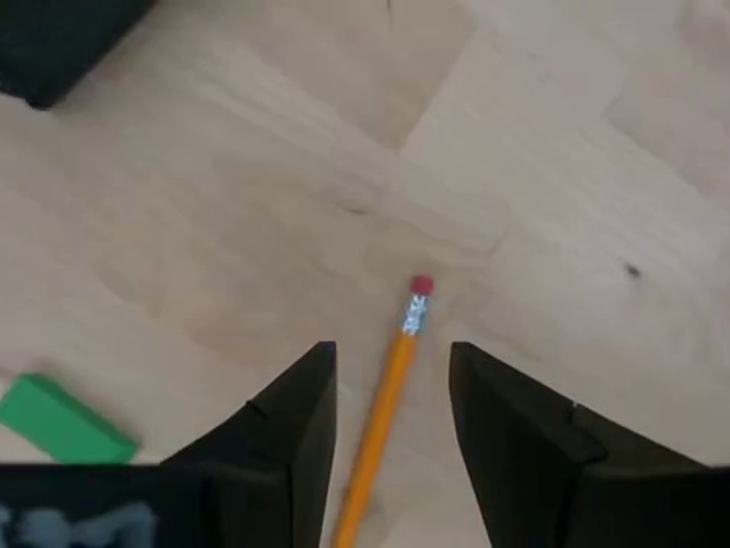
Input: The spot at (79,446) or the spot at (303,472): which one is nearer the camera?
Output: Of the spot at (79,446) and the spot at (303,472), the shallower in depth is the spot at (303,472).
Input: Which object lies further away from the lens, the spot at (116,241) or the spot at (336,493)?
Output: Out of the spot at (116,241) and the spot at (336,493), the one further from the camera is the spot at (336,493).
Input: Tell me the distance between the camera and the spot at (283,353).
Output: The distance from the camera to the spot at (283,353) comes out to 17.7 cm.
Input: is the spot at (700,296) closer than 7 cm to the camera
Output: No
Input: What distance is the spot at (571,426) from the camera at?
Output: The spot at (571,426) has a depth from the camera of 6.8 cm.
